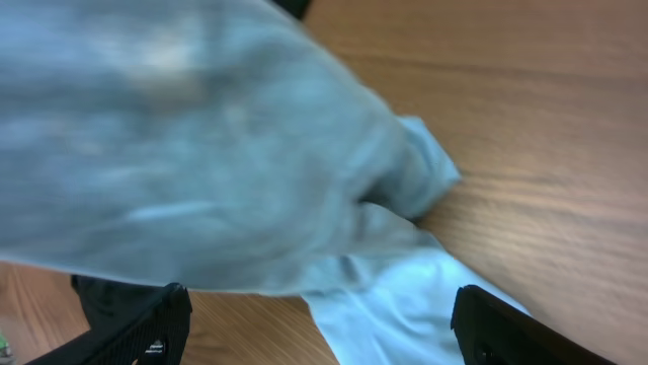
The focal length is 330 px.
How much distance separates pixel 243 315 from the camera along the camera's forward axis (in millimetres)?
370

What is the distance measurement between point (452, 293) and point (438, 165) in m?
0.111

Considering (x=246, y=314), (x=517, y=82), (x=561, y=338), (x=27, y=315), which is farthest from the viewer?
(x=27, y=315)

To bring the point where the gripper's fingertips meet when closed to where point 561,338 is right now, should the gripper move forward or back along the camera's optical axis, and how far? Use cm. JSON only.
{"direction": "back", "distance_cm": 3.2}

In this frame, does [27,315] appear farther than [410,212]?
Yes

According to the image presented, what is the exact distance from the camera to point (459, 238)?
28.4 centimetres

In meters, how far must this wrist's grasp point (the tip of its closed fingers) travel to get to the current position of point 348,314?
0.227

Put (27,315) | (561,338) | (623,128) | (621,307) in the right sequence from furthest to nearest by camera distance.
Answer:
(27,315)
(623,128)
(621,307)
(561,338)

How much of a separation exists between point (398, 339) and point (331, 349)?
0.241ft

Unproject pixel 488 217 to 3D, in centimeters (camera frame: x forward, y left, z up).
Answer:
(27.8, -14.2, -3.1)

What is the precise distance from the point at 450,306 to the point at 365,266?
2.90 inches

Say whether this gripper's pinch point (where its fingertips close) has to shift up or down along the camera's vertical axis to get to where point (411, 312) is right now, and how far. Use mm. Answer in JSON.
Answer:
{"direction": "down", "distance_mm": 74}

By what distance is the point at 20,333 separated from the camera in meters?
0.589

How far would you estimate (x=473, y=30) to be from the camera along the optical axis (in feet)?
1.089

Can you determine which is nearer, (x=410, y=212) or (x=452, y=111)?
(x=410, y=212)

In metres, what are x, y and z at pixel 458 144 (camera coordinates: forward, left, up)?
(0.308, -0.129, 0.034)

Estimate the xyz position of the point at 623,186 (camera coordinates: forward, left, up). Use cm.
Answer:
(24.1, -22.3, -0.4)

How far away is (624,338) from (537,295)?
0.169ft

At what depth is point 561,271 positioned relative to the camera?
0.244 meters

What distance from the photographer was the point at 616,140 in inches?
9.85

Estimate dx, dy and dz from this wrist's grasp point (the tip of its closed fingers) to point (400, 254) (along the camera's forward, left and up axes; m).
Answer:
(0.183, -0.067, -0.028)

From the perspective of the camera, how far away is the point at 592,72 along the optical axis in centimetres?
27.0

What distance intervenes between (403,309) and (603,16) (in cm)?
30.2

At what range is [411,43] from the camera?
1.191 ft

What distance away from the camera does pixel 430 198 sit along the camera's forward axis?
0.297m

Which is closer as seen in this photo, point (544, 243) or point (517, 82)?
point (544, 243)
